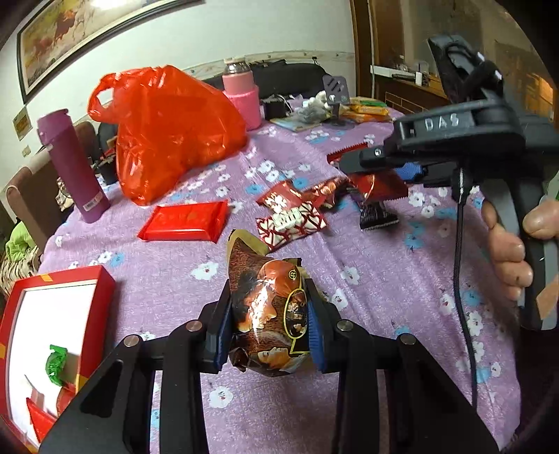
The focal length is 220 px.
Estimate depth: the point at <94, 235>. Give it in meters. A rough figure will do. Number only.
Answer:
0.24
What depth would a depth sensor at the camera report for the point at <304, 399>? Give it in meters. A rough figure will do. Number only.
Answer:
0.11
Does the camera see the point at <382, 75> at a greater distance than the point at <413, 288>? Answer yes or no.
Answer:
Yes.
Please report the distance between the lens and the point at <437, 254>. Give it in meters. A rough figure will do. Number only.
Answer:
0.18
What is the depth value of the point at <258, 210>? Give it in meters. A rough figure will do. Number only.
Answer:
0.26
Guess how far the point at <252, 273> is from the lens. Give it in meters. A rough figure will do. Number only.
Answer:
0.09
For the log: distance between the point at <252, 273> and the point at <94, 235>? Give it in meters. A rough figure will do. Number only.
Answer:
0.29
